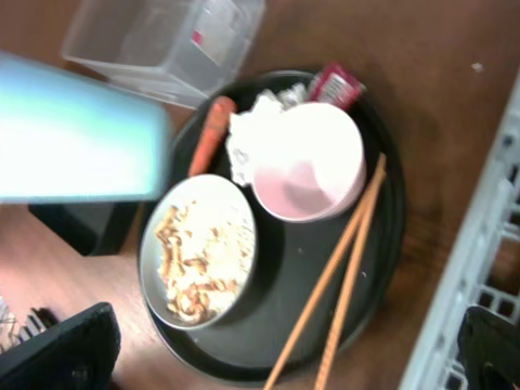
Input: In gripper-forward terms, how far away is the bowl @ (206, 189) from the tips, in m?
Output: Roughly 0.340 m ahead of the tips.
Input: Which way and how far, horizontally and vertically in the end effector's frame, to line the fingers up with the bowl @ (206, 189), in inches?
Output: It's 4.0 in to the left and 4.3 in down in the gripper's frame.
